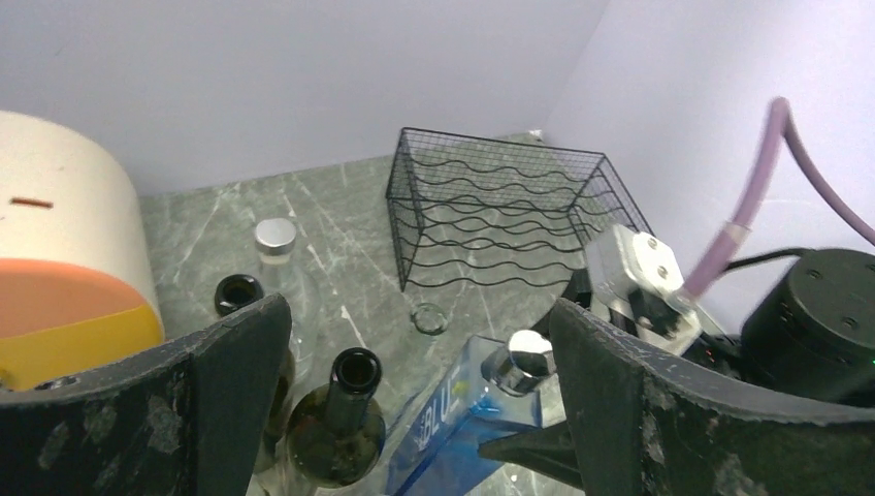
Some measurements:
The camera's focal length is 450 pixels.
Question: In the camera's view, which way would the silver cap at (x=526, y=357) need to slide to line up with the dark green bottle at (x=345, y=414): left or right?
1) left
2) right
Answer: 1)

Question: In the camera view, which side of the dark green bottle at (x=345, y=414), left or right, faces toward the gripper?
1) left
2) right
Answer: 2)

